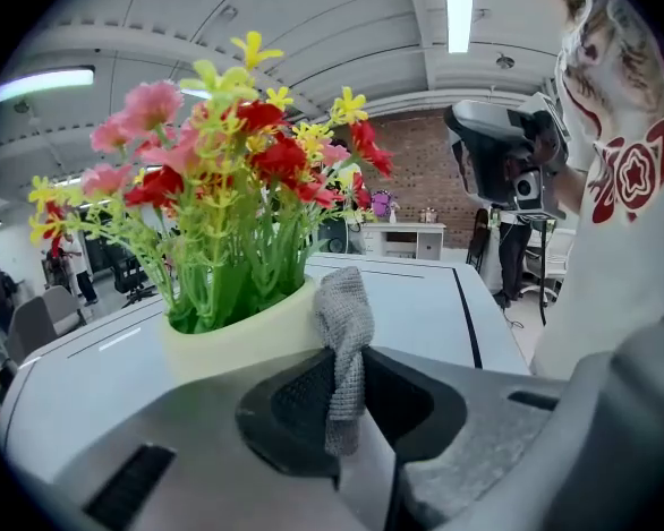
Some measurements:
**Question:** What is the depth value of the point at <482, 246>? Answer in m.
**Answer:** 1.81 meters

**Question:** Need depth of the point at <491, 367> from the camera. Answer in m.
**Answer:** 0.10 meters

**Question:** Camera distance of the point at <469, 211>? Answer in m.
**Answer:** 2.10 meters

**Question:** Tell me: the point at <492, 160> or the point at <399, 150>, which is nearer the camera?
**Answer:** The point at <492, 160>

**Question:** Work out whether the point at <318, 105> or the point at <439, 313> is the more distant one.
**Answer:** The point at <318, 105>

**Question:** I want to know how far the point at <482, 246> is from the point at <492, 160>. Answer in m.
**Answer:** 2.49 meters

